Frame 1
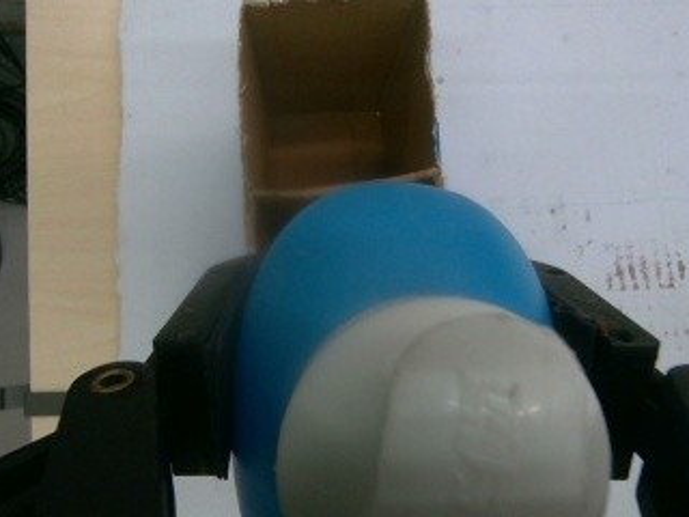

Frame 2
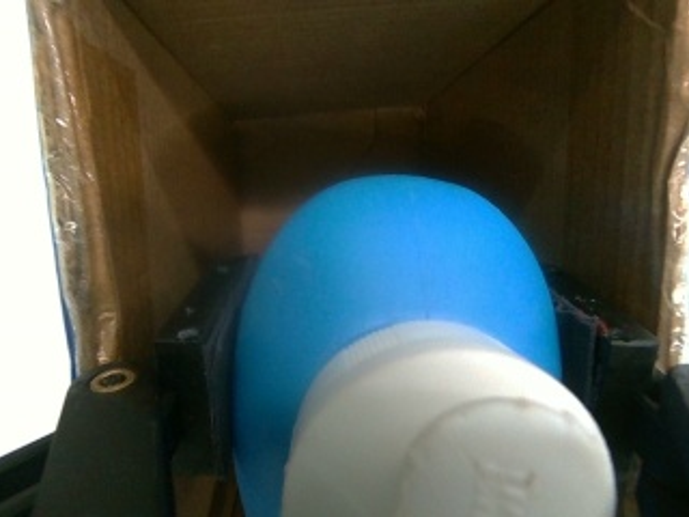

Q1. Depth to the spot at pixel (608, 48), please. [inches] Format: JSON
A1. {"value_in": 3.5}

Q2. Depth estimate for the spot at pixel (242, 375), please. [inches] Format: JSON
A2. {"value_in": 3.1}

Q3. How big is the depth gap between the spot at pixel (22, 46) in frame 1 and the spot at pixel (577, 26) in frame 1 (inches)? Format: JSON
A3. {"value_in": 20.4}

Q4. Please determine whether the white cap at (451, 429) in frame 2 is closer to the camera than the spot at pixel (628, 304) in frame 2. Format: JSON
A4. {"value": true}

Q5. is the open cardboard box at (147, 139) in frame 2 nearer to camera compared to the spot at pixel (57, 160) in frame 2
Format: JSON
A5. {"value": false}

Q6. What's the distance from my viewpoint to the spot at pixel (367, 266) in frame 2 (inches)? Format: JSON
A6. {"value_in": 2.9}

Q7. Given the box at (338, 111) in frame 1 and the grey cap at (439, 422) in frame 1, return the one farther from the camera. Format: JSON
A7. {"value": "box"}

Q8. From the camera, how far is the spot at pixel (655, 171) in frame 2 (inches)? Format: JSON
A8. {"value_in": 3.2}

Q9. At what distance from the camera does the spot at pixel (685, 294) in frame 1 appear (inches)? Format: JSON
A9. {"value_in": 16.1}

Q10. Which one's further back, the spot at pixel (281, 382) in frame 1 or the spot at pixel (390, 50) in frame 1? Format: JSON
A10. {"value": "spot at pixel (390, 50) in frame 1"}

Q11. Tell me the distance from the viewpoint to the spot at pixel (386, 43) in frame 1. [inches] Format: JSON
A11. {"value_in": 11.3}

